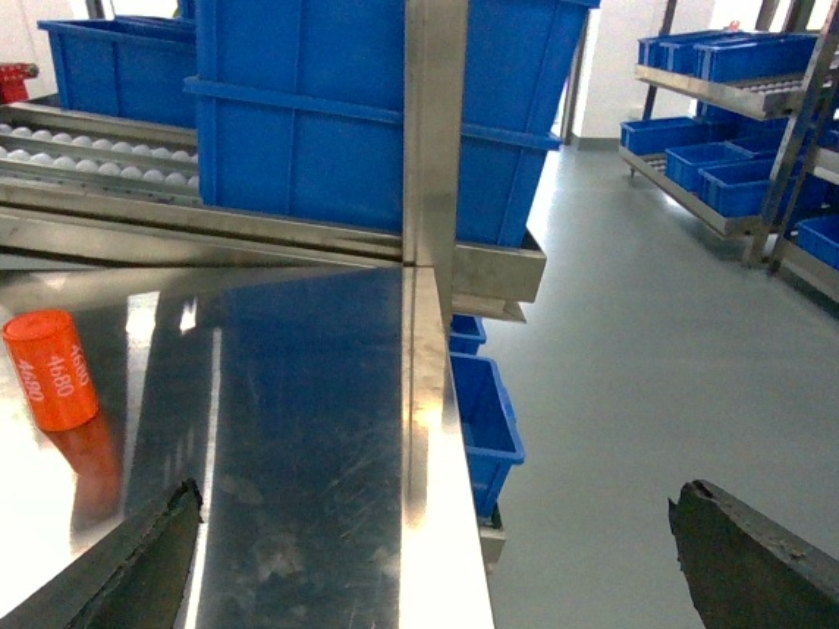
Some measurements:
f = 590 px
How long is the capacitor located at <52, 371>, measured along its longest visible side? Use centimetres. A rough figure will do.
I'd guess 9 centimetres.
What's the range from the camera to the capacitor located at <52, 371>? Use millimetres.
It's about 422 millimetres away.
